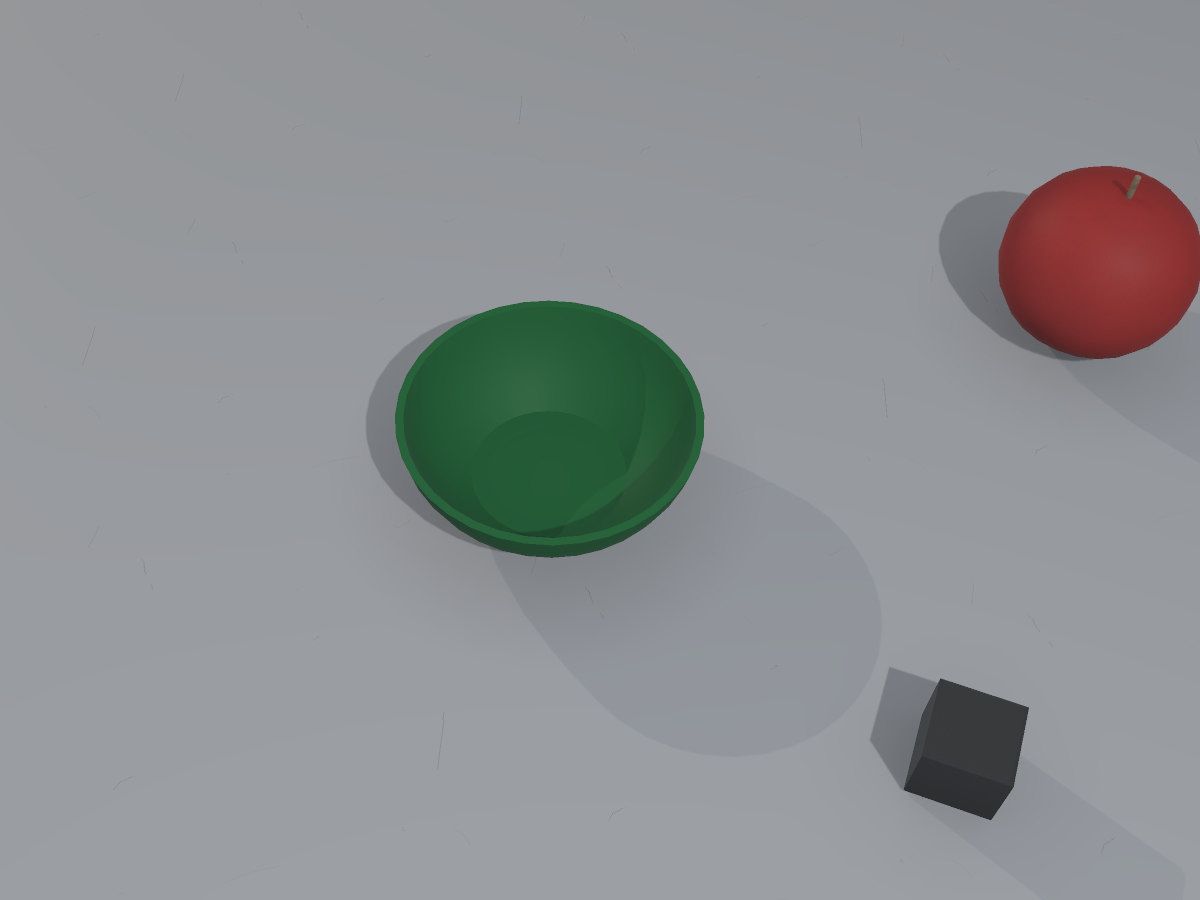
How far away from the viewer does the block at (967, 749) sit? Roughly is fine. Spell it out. Forty-five centimetres
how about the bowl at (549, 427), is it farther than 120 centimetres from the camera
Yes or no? No
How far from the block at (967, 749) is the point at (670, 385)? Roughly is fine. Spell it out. Seventeen centimetres
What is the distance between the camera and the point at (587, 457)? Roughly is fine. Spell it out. Fifty-four centimetres
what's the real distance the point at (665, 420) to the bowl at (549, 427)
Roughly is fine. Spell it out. Five centimetres
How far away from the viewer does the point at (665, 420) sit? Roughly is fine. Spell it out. Fifty-three centimetres
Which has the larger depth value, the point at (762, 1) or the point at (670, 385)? The point at (762, 1)
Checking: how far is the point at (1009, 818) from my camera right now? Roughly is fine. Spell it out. Forty-seven centimetres
